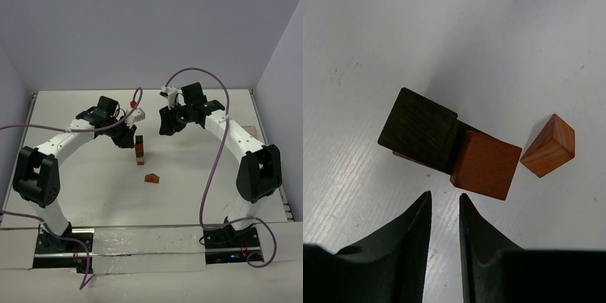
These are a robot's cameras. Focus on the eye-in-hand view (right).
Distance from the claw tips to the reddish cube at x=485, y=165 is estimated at 2.8 cm.
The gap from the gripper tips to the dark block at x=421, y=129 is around 3.9 cm.
